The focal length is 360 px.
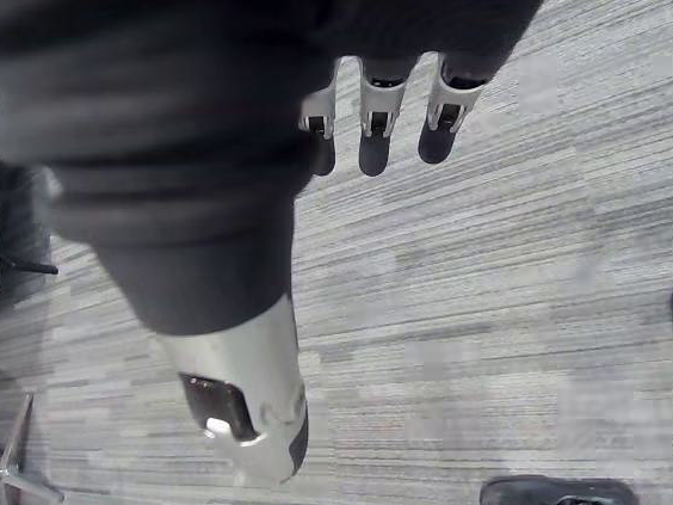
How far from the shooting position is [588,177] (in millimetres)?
518

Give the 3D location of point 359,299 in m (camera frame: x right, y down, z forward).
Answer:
(0.040, 0.081, 0.632)

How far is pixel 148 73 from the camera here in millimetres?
42

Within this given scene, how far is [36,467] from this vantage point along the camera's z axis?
968 mm

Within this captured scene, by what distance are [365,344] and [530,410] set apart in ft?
0.824

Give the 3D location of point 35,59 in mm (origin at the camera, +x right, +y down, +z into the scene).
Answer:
(-35, -22, 40)

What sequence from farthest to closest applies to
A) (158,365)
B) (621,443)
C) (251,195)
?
(158,365) > (621,443) > (251,195)

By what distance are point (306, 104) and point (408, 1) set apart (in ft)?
0.176

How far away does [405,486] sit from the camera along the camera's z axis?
22.12 inches

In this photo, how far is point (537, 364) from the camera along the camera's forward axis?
1.684 ft

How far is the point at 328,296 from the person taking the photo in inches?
25.90

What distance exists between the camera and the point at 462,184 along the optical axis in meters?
0.587

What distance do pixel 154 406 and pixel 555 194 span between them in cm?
89.4

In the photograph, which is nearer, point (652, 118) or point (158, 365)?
point (652, 118)

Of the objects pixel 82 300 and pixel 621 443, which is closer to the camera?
pixel 621 443

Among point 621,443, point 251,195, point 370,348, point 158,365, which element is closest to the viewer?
point 251,195

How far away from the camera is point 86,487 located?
870 mm

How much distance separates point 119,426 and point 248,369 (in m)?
1.005

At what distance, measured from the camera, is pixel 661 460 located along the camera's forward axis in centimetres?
44.6

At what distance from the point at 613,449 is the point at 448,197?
15.78 inches

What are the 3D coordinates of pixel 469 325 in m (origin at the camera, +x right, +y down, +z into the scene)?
(0.200, 0.110, 0.554)

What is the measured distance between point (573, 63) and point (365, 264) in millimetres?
424

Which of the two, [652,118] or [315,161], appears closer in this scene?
[315,161]
